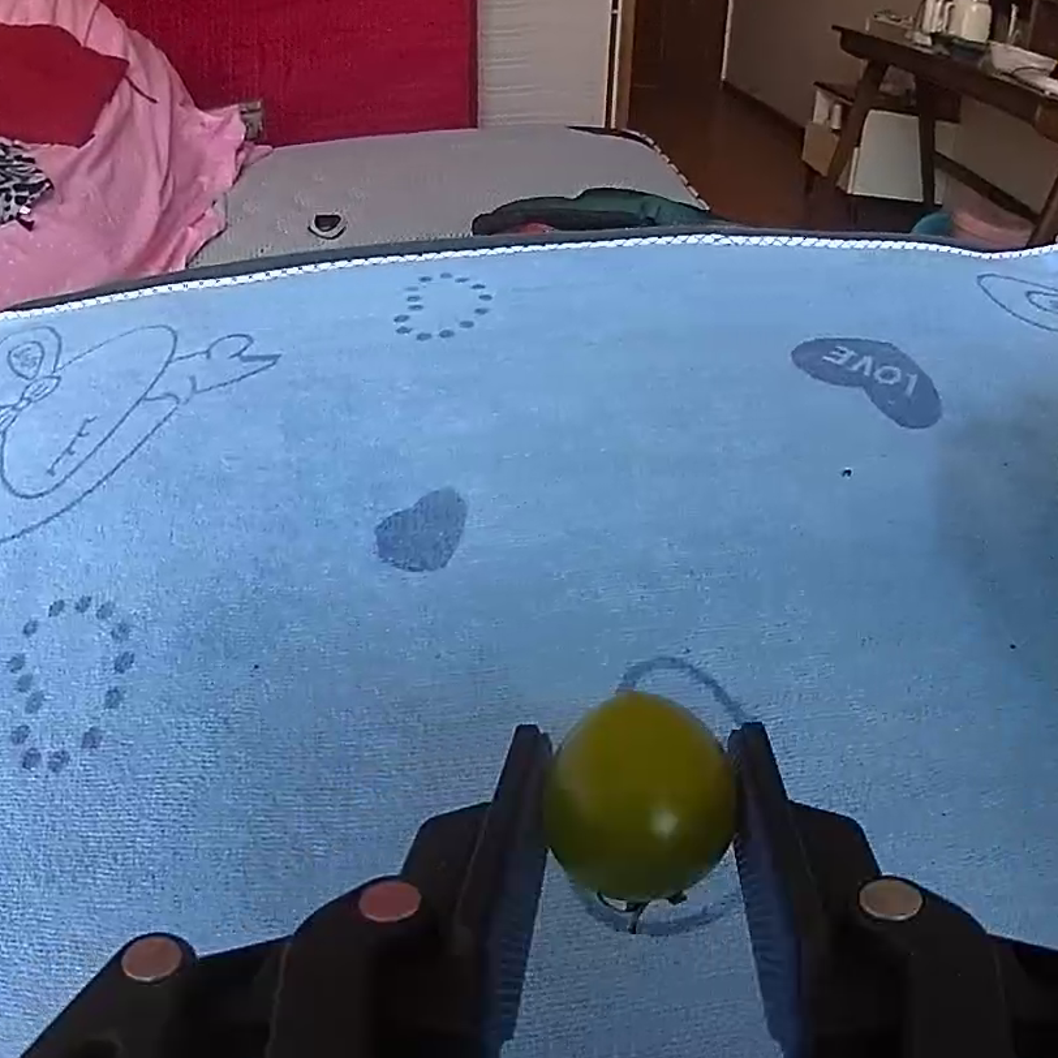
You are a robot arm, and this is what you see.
(1) Which side should I shove the blue towel seen at column 180, row 592 from, left or right, so it slides out of the frame across the closer side edge?
Solution: right
(2) Does the left side of the frame lie nearer to the blue towel seen at column 180, row 592 than the right side does?
Solution: yes
